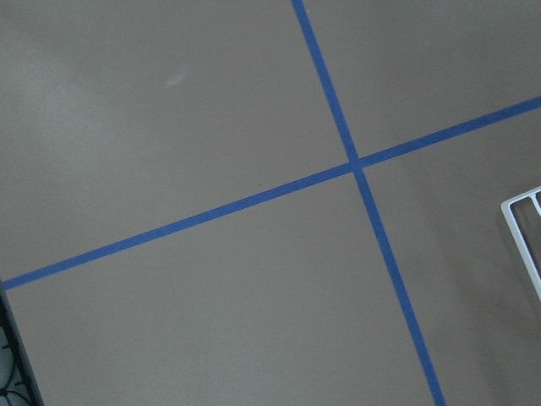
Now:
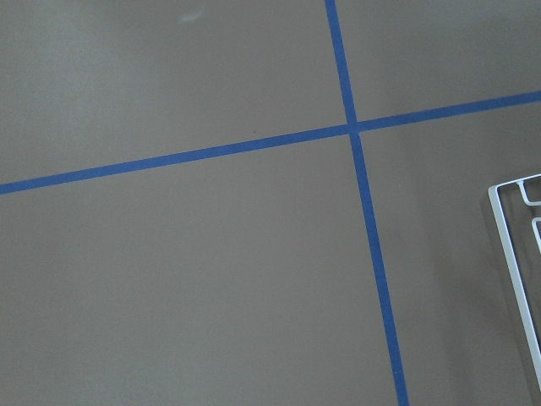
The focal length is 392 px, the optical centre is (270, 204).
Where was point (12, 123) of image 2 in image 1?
[27, 213]
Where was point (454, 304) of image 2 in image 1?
[481, 321]
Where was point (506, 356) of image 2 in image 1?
[539, 363]
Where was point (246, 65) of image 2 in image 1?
[239, 119]
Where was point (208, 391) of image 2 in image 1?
out of view
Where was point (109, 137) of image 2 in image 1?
[121, 212]
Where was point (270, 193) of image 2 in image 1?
[285, 242]
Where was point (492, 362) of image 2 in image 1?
[525, 371]
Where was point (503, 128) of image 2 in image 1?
[508, 140]
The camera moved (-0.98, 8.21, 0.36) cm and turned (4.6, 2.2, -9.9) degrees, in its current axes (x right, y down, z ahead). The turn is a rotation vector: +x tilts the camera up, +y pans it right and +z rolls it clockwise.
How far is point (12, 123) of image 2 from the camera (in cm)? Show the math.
In image 1: (27, 213)
Lens distortion: small
Without the rotation = (27, 213) rotated by (-4.6, -2.2, 9.9) degrees = (5, 201)
Shift in y = 201 - 123 = 78 px
Pixels from centre = 201 - 204 = -3 px
Depth = (focal length * move down - pixels from centre * move ahead) / shift = (392 * 8.21 - (-3) * 0.36) / 78 = (3218.32 - (-1.08)) / 78 = 3219.4 / 78 = 41.3 cm
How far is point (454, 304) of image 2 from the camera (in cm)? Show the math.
In image 1: (481, 321)
Lens distortion: small
Without the rotation = (481, 321) rotated by (-4.6, -2.2, 9.9) degrees = (442, 388)
Shift in y = 388 - 304 = 84 px
Pixels from centre = 388 - 204 = 184 px
Depth = (focal length * move down - pixels from centre * move ahead) / shift = (392 * 8.21 - 184 * 0.36) / 84 = (3218.32 - 66.24) / 84 = 3152.08 / 84 = 37.5 cm
